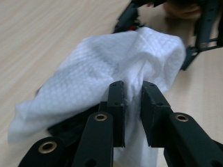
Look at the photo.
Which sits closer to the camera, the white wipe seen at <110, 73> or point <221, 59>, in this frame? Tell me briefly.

The nearer one is the white wipe seen at <110, 73>.

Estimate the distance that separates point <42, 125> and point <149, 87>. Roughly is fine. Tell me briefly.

Estimated: 7 cm.

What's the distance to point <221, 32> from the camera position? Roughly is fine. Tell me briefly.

The camera is 14 cm from point <221, 32>.

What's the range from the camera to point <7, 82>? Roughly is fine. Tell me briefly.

15 cm, roughly.

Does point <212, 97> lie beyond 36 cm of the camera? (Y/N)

N

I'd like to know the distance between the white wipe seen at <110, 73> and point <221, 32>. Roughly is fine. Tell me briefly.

Roughly 12 cm.

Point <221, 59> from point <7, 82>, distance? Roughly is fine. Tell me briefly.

About 26 cm apart.

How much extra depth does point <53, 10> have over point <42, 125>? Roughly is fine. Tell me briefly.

Close to 12 cm.

